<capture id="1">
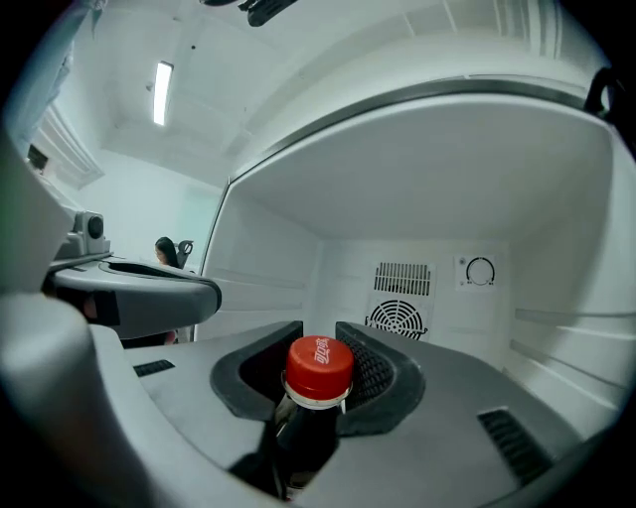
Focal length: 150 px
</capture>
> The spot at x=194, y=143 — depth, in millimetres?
1032 millimeters
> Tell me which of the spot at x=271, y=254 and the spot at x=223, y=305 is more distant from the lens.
The spot at x=271, y=254
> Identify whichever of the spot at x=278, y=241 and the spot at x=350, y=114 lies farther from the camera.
The spot at x=278, y=241
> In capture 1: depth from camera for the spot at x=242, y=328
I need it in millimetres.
194 millimeters
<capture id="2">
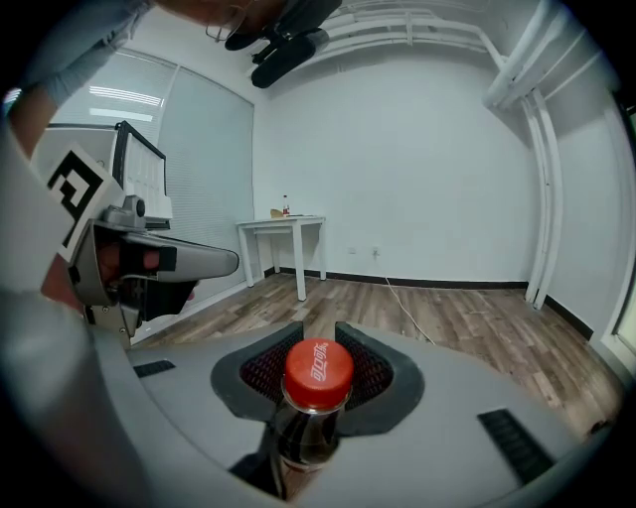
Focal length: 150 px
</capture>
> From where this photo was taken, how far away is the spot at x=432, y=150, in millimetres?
1099 millimeters
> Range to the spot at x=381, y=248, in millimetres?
1515 millimeters
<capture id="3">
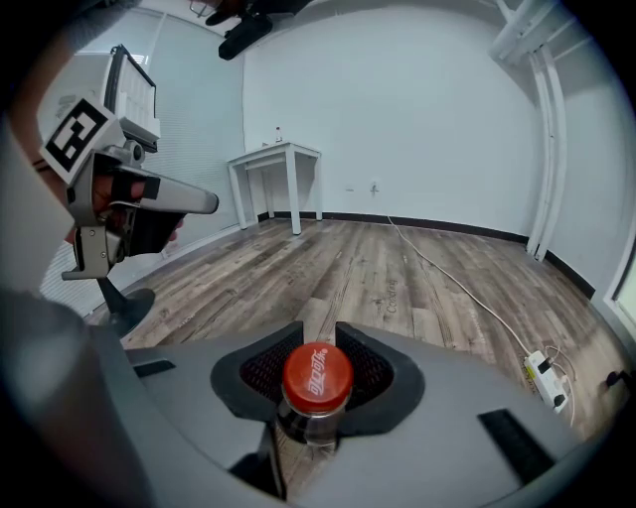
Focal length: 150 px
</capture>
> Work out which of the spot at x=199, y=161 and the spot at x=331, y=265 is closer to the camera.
The spot at x=331, y=265
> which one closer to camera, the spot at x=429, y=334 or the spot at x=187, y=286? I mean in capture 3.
The spot at x=429, y=334
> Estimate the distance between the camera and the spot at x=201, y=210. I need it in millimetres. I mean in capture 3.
119 millimeters
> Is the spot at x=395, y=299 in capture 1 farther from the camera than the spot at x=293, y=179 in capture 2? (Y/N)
N
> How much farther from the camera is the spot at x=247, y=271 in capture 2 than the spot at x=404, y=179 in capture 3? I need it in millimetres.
371 millimeters
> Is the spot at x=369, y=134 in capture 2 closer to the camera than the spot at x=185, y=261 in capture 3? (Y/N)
N
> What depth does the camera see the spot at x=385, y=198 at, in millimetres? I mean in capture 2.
1397 millimeters
